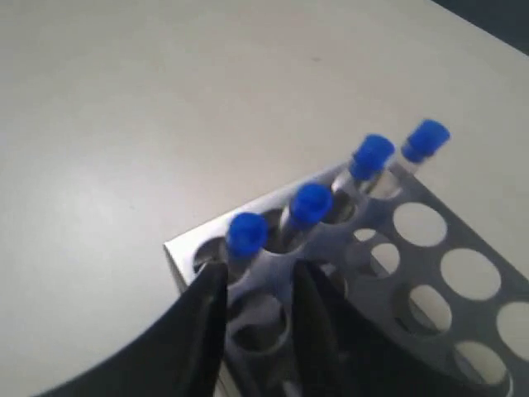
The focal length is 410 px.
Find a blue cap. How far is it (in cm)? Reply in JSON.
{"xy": [431, 136], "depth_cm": 15.6}
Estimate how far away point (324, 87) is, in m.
0.366
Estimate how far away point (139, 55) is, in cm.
38.9
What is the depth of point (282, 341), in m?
0.136
